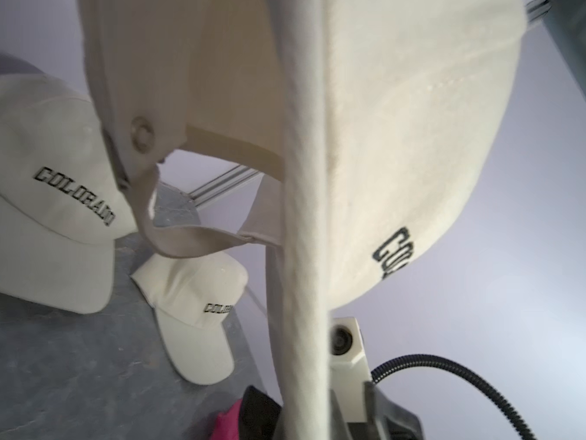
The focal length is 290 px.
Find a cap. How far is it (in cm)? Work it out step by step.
Pixel: (18, 215)
Edges: (9, 295), (39, 74)
Span in pixels = sqrt((39 - 9)^2 + (295 - 74)^2) = 223 px
Physical span: about 20.3 cm
Depth = focal length * physical span / span in pixels = 290 * 20.3 / 223 = 26.4 cm
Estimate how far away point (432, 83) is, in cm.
8.0
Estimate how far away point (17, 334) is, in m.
0.24
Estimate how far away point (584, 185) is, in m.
0.60
